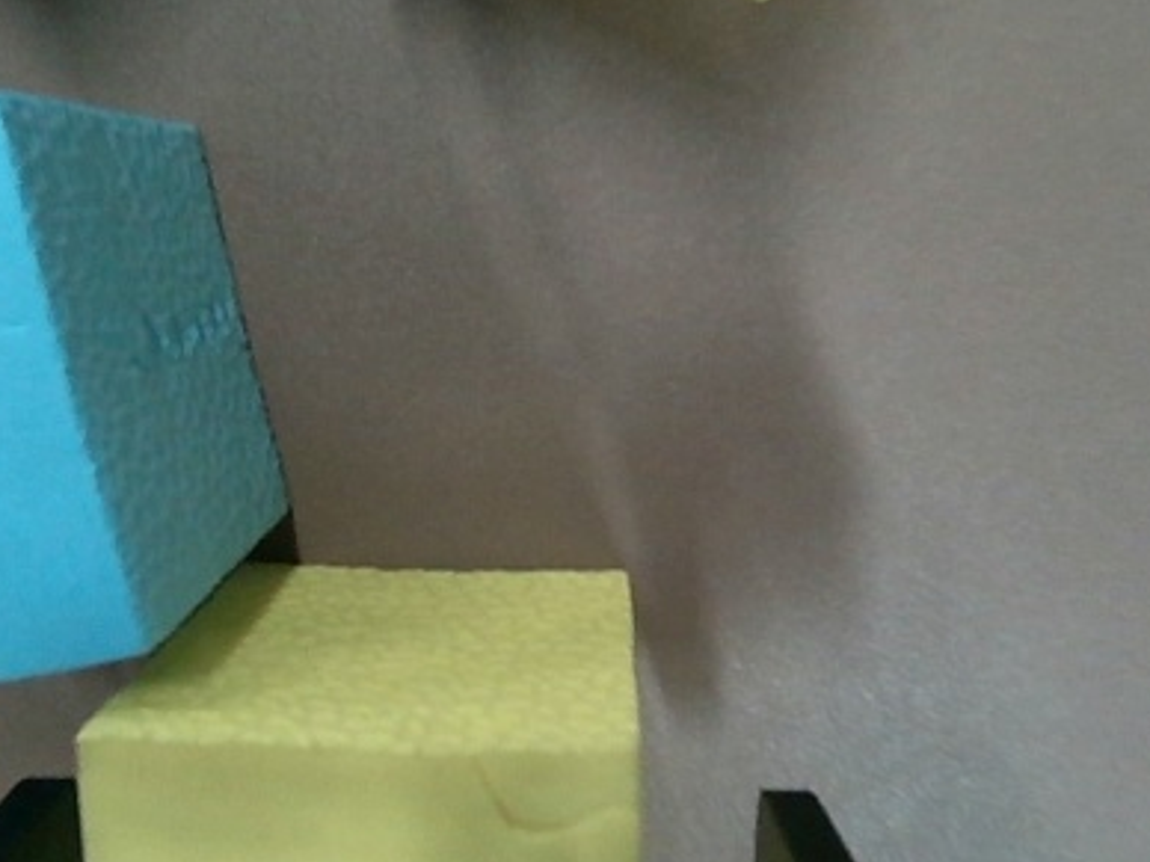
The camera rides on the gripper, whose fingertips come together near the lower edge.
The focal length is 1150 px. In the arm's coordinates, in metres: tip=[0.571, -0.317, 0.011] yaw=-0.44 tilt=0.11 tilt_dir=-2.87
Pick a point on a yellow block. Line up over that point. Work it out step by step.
Yellow block: at (369, 851)
Where the gripper would land: (420, 849)
Offset right in the picture ~ 0.001 m
Offset up in the picture ~ 0.024 m
Picture right, in the arm's axes = (cos(yaw), sin(yaw)) = (cos(-0.44), sin(-0.44)) = (0.905, -0.426)
Picture up, in the arm's axes = (-sin(yaw), cos(yaw)) = (0.426, 0.905)
Move = offset right * picture right + offset up * picture up = 0.001 * (0.905, -0.426) + 0.024 * (0.426, 0.905) = (0.011, 0.021) m
Target = tip + move = (0.571, -0.317) + (0.011, 0.021) = (0.582, -0.296) m
Length of the move = sqrt(0.011**2 + 0.021**2) = 0.024 m
Already lined up (within 0.02 m)? 0.024 >= 0.02, so no
